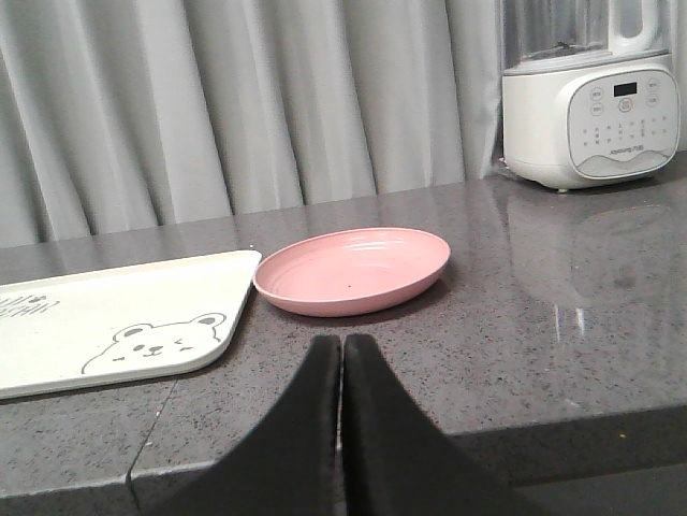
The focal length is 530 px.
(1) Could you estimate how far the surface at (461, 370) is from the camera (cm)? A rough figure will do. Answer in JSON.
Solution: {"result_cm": 37}
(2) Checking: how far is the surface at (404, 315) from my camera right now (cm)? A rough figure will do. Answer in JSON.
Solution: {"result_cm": 47}
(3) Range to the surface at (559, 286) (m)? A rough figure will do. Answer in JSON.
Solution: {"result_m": 0.48}
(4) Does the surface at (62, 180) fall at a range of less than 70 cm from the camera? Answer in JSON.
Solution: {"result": false}
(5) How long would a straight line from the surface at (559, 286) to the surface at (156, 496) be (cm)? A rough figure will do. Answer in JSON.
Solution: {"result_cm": 36}
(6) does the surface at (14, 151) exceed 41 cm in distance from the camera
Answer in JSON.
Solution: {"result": true}
